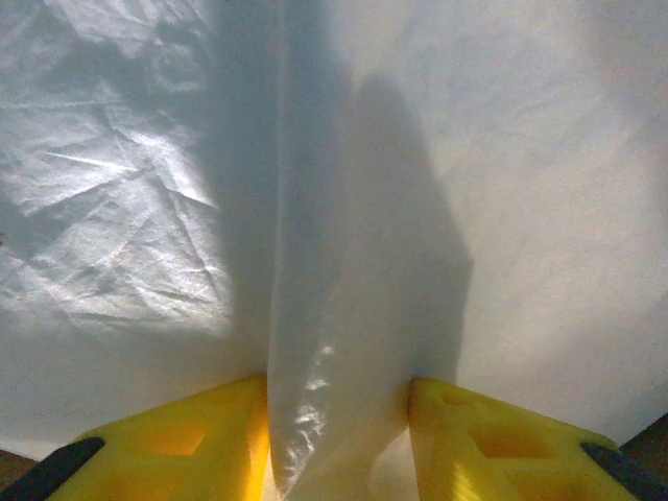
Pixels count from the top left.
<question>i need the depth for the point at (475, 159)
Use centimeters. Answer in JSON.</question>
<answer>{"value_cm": 7.1}</answer>
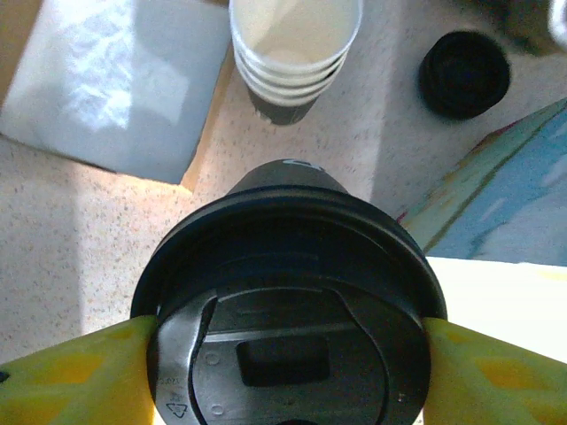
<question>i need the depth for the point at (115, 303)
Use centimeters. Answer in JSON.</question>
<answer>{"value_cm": 35.5}</answer>
